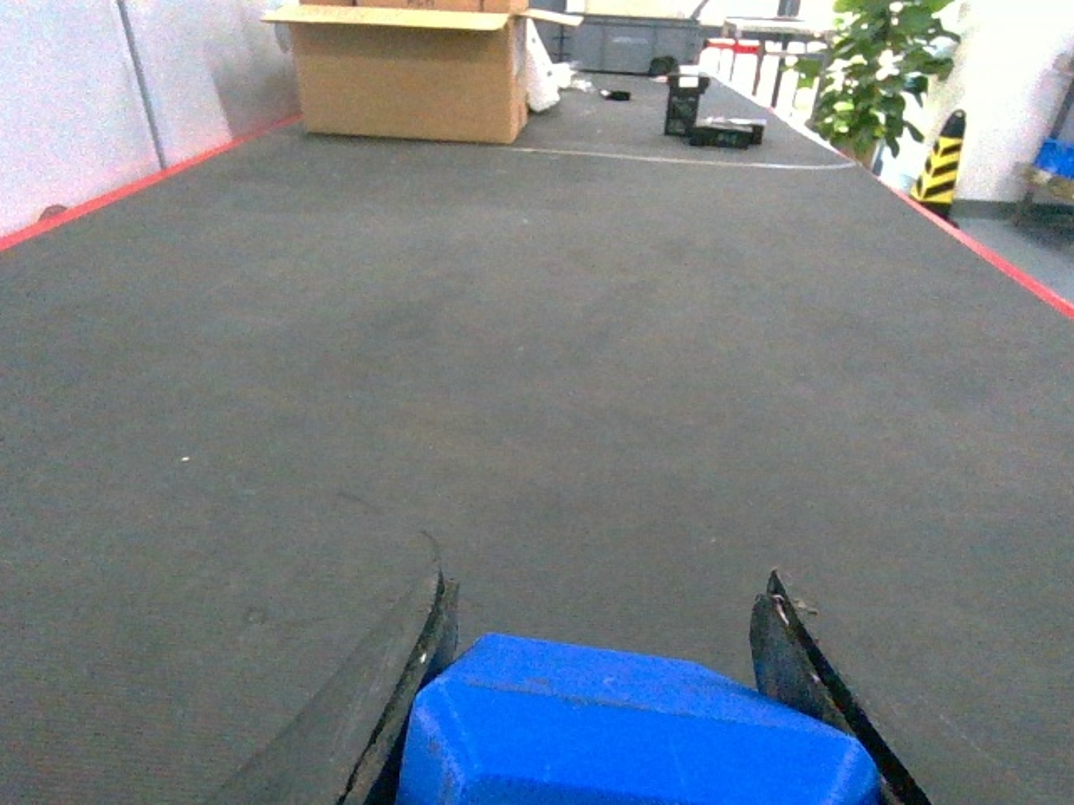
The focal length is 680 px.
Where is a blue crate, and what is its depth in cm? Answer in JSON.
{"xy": [531, 721], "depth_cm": 6.7}
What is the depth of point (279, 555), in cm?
40.5
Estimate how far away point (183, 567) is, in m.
0.40
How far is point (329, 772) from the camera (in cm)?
6.4
